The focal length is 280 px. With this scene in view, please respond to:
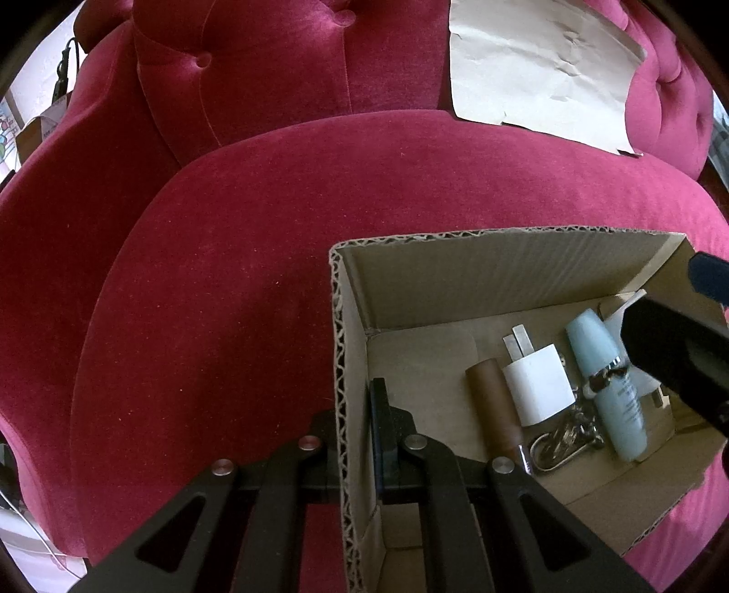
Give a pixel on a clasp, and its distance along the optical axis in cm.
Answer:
[565,438], 10.1 cm

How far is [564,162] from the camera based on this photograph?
196 mm

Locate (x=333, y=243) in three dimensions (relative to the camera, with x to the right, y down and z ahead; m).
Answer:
(-0.019, -0.044, 0.173)

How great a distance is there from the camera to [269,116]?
0.903 ft

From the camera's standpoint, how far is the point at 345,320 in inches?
3.27

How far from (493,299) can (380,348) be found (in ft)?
0.195

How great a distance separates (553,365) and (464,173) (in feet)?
0.533

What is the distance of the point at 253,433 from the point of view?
0.409ft

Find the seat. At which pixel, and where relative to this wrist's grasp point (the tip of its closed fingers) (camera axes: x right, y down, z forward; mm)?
(255, 283), offset (-67, -53, 36)

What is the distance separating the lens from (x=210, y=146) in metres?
0.294

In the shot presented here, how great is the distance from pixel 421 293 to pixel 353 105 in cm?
29.3

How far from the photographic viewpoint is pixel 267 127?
0.942ft

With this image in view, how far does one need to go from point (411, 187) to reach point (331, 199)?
0.059m

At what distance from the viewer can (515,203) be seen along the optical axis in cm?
17.4

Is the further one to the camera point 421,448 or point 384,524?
point 384,524

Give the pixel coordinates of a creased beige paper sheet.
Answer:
(541,68)

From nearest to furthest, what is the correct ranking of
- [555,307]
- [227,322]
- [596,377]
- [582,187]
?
1. [596,377]
2. [555,307]
3. [227,322]
4. [582,187]

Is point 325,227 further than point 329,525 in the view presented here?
Yes

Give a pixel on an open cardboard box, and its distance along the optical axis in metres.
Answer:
(501, 273), 0.103 metres

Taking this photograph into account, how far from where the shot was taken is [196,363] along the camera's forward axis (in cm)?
14.6

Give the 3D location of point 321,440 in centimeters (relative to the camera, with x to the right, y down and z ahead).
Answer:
(-1.2, 3.8, 7.7)

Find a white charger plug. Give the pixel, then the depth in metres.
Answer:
(538,383), 0.099 metres

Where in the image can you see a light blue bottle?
(611, 392)
